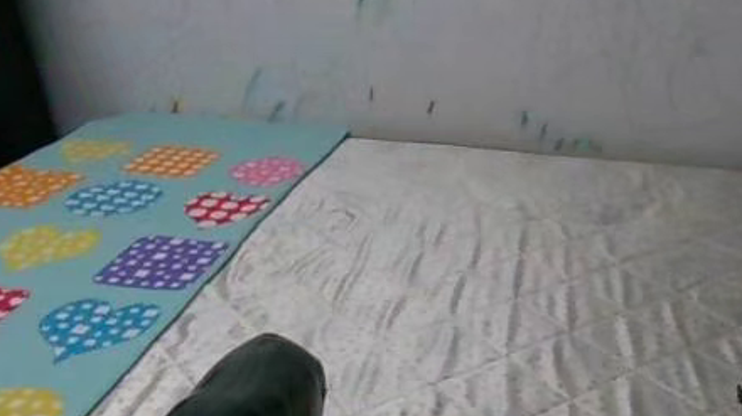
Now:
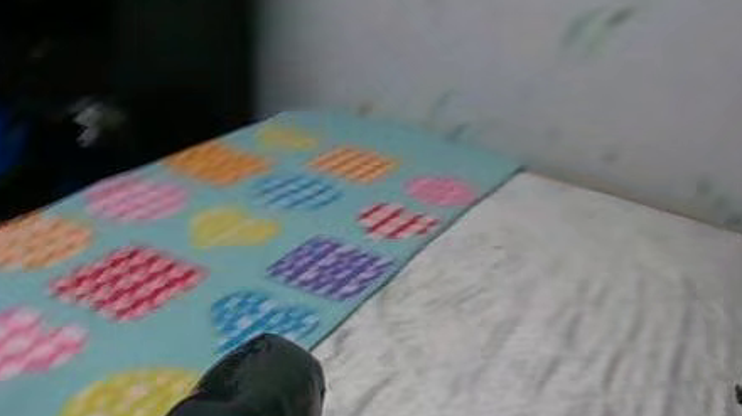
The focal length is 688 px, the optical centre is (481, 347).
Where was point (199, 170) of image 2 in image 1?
[2, 196]
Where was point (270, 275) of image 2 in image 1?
[101, 280]
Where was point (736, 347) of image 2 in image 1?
[571, 254]
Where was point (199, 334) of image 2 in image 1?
[35, 349]
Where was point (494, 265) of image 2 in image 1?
[332, 227]
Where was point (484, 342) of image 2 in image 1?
[331, 297]
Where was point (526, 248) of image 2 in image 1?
[362, 206]
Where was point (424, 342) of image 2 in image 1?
[270, 310]
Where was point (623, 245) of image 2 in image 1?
[455, 186]
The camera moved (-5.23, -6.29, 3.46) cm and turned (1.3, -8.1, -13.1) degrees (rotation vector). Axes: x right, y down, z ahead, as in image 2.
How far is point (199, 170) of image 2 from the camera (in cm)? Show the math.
Same point in image 1: (2, 196)
Lens distortion: small
With the camera's turn undone = (2, 196) rotated by (-1.3, 8.1, 13.1) degrees = (175, 138)
Disparity in y = 138 - 170 = -32 px
Pixels from centre = 138 - 347 = -209 px
Depth = (focal length * move down - pixels from centre * move ahead) / disparity = (688 * (-6.29) - (-209) * 3.46) / (-32) = (-4327.52 - (-723.14)) / (-32) = -3604.38 / (-32) = 112.6 cm
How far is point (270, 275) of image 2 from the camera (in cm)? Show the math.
Same point in image 1: (101, 280)
Lens distortion: small
With the camera's turn undone = (101, 280) rotated by (-1.3, 8.1, 13.1) degrees = (241, 231)
Disparity in y = 231 - 275 = -44 px
Pixels from centre = 231 - 347 = -116 px
Depth = (focal length * move down - pixels from centre * move ahead) / disparity = (688 * (-6.29) - (-116) * 3.46) / (-44) = (-4327.52 - (-401.36)) / (-44) = -3926.16 / (-44) = 89.2 cm
